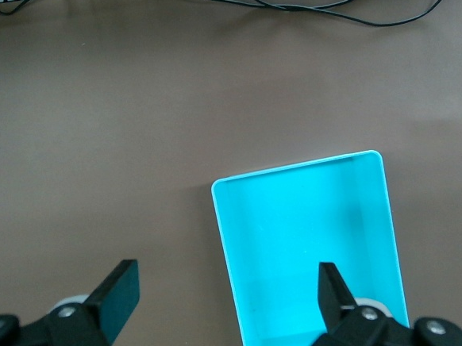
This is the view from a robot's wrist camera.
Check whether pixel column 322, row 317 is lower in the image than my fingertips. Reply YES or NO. YES.
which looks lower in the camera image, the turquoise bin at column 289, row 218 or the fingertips In the camera image, the fingertips appear lower than the turquoise bin at column 289, row 218.
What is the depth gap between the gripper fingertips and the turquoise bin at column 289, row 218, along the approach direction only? The fingertips would draw level with the turquoise bin at column 289, row 218 after a forward move of 354 mm.
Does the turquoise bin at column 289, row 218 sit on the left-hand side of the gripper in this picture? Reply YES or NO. NO
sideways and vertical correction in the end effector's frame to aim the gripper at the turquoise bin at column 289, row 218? In the gripper frame, pointing the fingers straight at the turquoise bin at column 289, row 218 calls for a shift of 79 mm right and 88 mm down.
